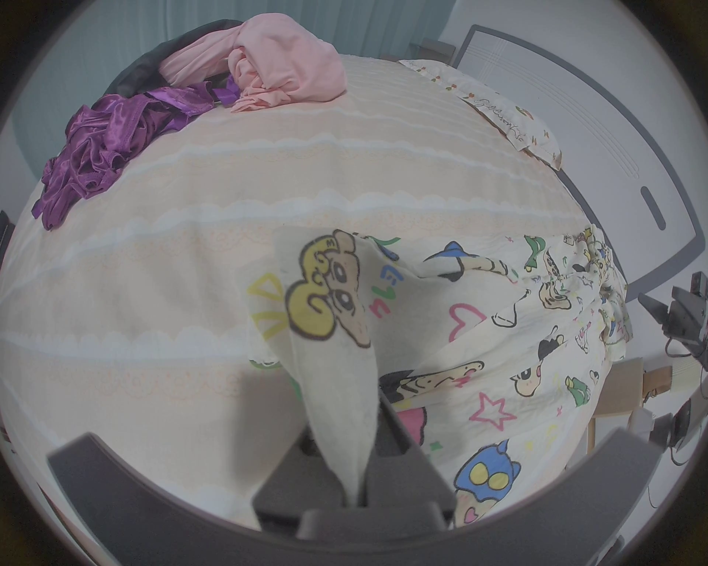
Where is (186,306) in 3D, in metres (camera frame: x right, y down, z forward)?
(-0.083, 0.011, 0.076)

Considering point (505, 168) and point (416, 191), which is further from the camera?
point (505, 168)

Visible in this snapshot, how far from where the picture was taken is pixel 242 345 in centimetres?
7.5

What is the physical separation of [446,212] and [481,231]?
36mm

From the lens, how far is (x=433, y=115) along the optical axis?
9.94 inches

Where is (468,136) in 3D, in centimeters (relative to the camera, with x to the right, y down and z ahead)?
(19.5, -24.8, 24.3)

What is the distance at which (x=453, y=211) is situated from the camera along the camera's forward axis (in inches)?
5.56

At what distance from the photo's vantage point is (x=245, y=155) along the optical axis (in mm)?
121

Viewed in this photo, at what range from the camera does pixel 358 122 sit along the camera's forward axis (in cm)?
17.2

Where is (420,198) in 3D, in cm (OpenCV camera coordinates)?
(5.2, -6.6, 13.7)

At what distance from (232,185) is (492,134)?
0.54m

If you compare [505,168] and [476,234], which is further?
[505,168]

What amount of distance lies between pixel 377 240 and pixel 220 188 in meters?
0.11

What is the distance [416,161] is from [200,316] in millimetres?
206

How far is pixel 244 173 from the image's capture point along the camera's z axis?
4.49 inches

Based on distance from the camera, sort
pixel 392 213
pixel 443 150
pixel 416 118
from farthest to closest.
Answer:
pixel 416 118
pixel 443 150
pixel 392 213

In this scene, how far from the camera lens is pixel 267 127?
5.56 inches

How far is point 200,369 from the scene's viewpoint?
0.217 feet

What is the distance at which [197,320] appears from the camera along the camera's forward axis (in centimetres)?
7.5

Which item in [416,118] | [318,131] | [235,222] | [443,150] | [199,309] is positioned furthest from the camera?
[416,118]

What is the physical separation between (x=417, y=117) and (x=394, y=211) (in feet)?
0.77

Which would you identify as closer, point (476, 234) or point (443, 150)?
point (476, 234)

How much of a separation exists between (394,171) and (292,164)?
8.2 centimetres
